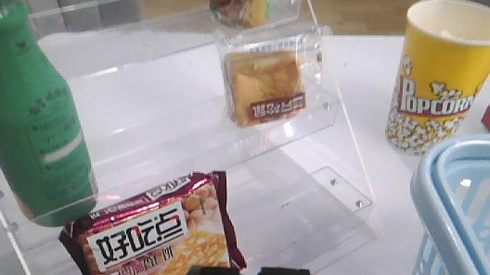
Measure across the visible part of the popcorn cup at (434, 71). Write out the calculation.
True size ≈ 10.1 cm
Edges: (402, 52), (475, 95)
Apparent size = √((475 − 402)² + (95 − 52)²) = 85 px
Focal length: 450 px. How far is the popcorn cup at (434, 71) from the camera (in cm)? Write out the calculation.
Depth = focal length × true size / apparent size = 450 × 10.1 / 85 = 53.5 cm
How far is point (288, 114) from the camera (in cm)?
47.5
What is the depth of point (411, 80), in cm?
56.1
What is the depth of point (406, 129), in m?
0.607
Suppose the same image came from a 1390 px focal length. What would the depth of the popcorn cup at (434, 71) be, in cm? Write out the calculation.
Depth = focal length × true size / apparent size = 1390 × 10.1 / 85 = 165.2 cm
